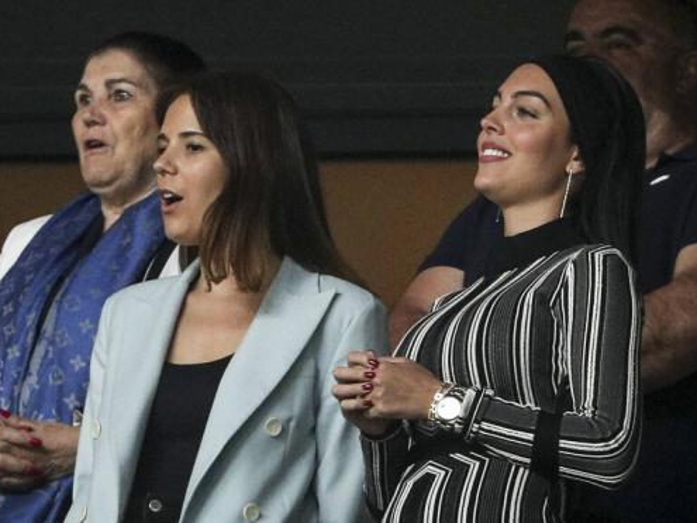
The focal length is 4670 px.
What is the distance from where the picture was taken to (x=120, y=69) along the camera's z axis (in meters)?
9.46

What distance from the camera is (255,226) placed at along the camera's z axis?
8179 millimetres

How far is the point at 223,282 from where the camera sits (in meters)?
8.24

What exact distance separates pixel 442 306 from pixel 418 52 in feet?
12.3

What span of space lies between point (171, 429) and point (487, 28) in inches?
147

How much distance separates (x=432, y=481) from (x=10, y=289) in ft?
6.93

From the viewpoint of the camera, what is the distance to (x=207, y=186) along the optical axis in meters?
8.21

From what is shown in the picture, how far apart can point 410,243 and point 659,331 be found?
3.16 meters

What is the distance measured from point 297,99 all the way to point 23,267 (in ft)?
7.09

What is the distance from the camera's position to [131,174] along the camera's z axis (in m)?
9.32

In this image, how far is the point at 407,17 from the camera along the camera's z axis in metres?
11.5

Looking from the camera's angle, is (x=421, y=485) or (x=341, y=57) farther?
(x=341, y=57)

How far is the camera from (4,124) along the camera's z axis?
11.6 metres

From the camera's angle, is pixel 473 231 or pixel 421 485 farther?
pixel 473 231

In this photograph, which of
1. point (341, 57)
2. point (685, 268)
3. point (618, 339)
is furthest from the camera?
point (341, 57)

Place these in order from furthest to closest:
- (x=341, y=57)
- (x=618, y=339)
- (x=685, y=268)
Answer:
(x=341, y=57) > (x=685, y=268) > (x=618, y=339)

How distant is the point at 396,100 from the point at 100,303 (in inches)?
102

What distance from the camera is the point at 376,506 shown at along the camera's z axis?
7.63 m

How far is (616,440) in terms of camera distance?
23.0 ft

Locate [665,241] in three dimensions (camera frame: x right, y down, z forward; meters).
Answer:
(0.60, -0.04, 8.82)

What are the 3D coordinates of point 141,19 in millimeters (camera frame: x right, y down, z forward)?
(-515, -603, 11624)

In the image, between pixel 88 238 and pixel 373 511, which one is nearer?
pixel 373 511

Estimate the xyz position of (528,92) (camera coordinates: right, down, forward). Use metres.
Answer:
(0.30, -0.28, 7.81)
